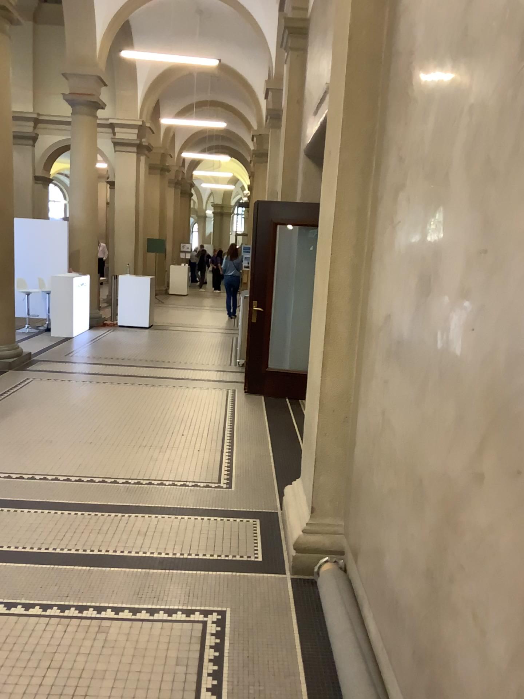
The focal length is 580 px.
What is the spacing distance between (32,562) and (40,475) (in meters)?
1.17

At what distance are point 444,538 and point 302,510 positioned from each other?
5.42 feet

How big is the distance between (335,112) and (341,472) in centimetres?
181

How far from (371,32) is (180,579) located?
9.12 feet

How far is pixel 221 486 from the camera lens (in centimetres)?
401

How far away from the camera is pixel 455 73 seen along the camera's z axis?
5.68ft

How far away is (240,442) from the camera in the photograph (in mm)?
4855

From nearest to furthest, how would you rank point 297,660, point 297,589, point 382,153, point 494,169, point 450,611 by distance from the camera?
1. point 494,169
2. point 450,611
3. point 297,660
4. point 382,153
5. point 297,589

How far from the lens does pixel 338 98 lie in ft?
9.25

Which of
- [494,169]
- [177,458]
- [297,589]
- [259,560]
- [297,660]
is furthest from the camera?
[177,458]

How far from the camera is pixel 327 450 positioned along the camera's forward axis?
3109 millimetres

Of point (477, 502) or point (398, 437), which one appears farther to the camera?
point (398, 437)

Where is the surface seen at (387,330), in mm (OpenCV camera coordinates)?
(505, -69, 2354)

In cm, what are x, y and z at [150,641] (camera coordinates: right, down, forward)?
(-47, 122, 241)

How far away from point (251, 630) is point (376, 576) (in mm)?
644

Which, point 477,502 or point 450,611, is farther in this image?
point 450,611

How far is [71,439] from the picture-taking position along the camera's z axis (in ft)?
15.3

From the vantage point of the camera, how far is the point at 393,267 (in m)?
2.31

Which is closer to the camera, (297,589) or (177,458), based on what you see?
(297,589)

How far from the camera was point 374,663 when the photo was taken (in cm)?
218

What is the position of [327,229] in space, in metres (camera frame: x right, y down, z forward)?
(0.33, -0.60, 2.93)

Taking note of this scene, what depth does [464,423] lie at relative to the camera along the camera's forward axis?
1542 mm

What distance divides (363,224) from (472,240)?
1.30 metres
